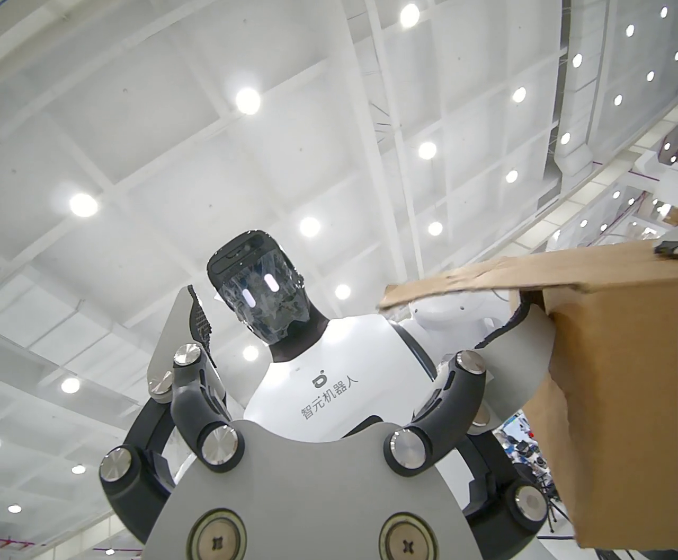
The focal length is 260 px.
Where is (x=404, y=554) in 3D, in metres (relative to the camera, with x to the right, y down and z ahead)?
(0.016, 0.052, 0.044)

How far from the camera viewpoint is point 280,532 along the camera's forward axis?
4.7 centimetres

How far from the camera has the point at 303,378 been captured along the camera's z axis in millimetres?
342

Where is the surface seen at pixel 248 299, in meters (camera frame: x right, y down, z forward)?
(-0.140, 0.041, 0.468)

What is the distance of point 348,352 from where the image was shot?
351mm

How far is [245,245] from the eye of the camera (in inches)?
18.72

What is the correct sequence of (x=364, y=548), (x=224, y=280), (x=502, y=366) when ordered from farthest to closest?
(x=224, y=280)
(x=502, y=366)
(x=364, y=548)

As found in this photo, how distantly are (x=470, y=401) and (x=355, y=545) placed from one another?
4.3 cm

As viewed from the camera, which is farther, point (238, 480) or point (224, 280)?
point (224, 280)

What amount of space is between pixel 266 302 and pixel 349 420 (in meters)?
0.249

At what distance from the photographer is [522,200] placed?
368.5cm

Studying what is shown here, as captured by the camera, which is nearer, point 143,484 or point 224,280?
point 143,484

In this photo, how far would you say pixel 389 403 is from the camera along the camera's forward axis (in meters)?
0.300

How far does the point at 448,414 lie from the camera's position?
6.3 centimetres

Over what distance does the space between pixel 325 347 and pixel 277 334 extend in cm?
12.5

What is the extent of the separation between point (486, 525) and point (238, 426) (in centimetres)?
6.8

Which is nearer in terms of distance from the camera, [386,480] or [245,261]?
[386,480]

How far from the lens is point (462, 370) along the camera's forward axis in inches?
2.74

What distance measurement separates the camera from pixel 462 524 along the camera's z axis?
5.0cm

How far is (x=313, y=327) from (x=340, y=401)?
7.12 inches

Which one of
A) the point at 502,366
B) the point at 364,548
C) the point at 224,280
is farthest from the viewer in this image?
the point at 224,280

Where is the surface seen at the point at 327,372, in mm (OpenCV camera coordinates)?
(4, 124, 333)
